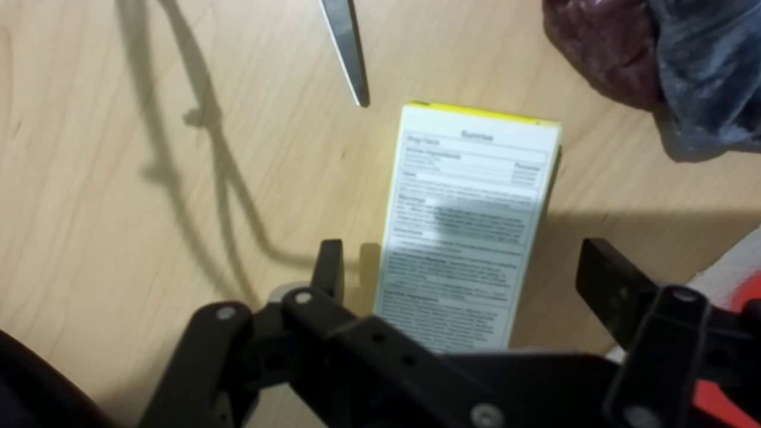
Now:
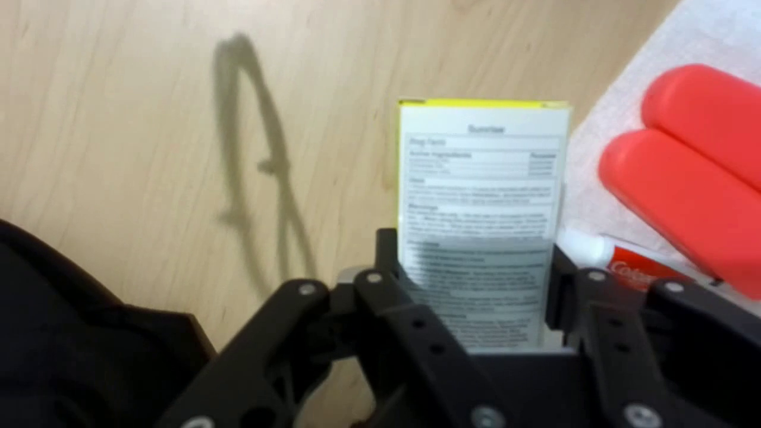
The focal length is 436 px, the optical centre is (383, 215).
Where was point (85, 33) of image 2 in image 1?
[83, 143]
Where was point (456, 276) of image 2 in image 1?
moved
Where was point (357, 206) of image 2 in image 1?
hidden
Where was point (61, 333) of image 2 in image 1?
out of view
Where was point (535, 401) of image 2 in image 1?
on the gripper
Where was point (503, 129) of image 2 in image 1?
moved
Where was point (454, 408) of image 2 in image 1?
on the gripper
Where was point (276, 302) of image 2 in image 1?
on the gripper
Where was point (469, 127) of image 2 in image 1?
moved
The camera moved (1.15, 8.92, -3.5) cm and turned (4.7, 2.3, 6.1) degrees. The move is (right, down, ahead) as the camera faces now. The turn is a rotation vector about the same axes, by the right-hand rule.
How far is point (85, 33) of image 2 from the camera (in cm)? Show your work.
Same point in image 1: (83, 143)
Lens distortion: small
With the camera's turn undone = (83, 143) rotated by (-4.7, -2.3, -6.1) degrees = (55, 211)
Disparity in y = 211 - 33 = 178 px
Pixels from centre = 211 - 215 = -4 px
Depth = (focal length × move down - pixels from centre × move ahead) / disparity = (436 × 8.92 - (-4) × (-3.5)) / 178 = (3889.12 - 14) / 178 = 3875.12 / 178 = 21.8 cm
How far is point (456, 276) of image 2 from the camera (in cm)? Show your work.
Same point in image 1: it moved, so can't triangulate
Estimated depth ≈ 14.4 cm
